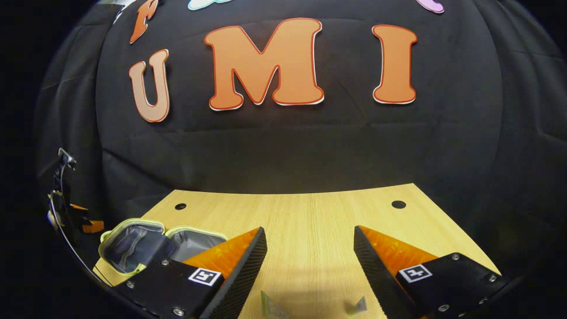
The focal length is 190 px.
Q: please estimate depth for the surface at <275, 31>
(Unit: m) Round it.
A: Its depth is about 0.43m.
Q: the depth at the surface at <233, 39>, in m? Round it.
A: That's 0.45m.
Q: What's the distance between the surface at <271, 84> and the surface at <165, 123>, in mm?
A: approx 459mm
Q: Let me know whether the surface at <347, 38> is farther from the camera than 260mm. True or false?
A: True
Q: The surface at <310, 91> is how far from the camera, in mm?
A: Roughly 515mm.
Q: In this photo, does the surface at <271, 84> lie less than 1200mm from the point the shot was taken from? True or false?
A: True
